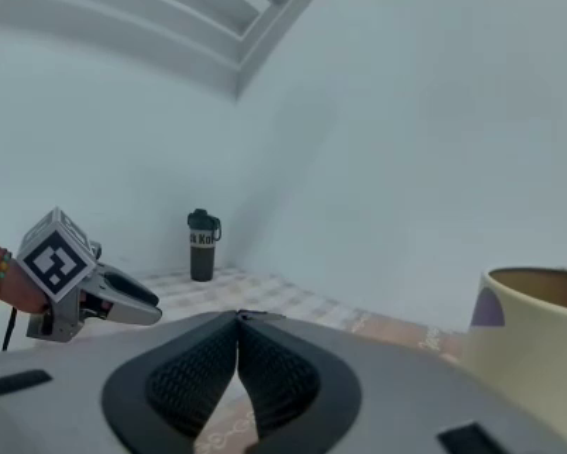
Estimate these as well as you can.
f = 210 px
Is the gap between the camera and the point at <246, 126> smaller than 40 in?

yes

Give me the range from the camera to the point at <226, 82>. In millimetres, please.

742 mm

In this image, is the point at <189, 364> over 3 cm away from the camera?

yes

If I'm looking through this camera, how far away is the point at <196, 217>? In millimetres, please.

581 mm

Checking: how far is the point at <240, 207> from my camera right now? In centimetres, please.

77.2 cm

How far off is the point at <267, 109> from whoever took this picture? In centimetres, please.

68.5 cm

